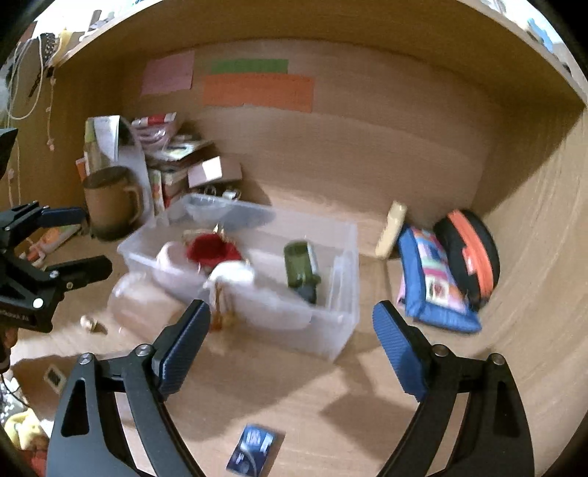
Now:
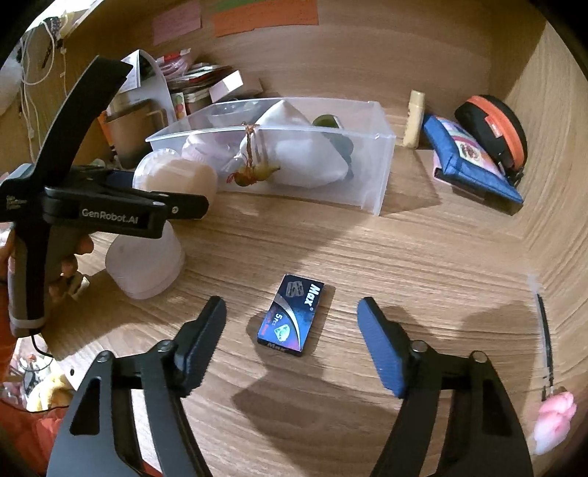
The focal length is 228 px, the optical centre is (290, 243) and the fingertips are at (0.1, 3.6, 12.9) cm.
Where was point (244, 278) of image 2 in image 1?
[207, 416]
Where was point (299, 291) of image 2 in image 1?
[256, 440]
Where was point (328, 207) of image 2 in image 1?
[288, 353]
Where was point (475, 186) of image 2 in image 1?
[435, 325]
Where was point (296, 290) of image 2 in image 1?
[255, 438]
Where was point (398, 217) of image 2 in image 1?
[351, 364]
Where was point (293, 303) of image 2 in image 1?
[251, 449]
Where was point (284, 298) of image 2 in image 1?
[245, 444]
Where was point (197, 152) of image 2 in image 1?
[167, 275]
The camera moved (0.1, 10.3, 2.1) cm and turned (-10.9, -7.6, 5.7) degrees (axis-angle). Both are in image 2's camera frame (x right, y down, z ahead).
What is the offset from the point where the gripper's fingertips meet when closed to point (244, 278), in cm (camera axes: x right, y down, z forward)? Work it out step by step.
Match in image 1: (207, 416)
Lens distortion: too large to triangulate
Depth ≈ 15.8 cm
Right of the camera = (x - centre x) × depth / focal length = (244 - 290) × 15.8 / 228 = -3.2 cm
Down from the camera = (y - centre y) × depth / focal length = (278 - 243) × 15.8 / 228 = 2.4 cm
From the fingertips = (right, down, depth) - fingertips = (-3.2, 2.4, 15.8) - (0.1, 3.6, 12.9) = (-3.3, -1.2, 2.9) cm
Would the fingertips close on that exact spot? no
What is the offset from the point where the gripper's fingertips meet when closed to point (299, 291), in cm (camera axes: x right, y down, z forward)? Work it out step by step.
Match in image 1: (256, 440)
Lens distortion: too large to triangulate
Depth ≈ 13.9 cm
Right of the camera = (x - centre x) × depth / focal length = (299 - 290) × 13.9 / 228 = 0.5 cm
Down from the camera = (y - centre y) × depth / focal length = (291 - 243) × 13.9 / 228 = 2.9 cm
From the fingertips = (right, down, depth) - fingertips = (0.5, 2.9, 13.9) - (0.1, 3.6, 12.9) = (0.4, -0.7, 1.0) cm
Would the fingertips close on that exact spot? maybe
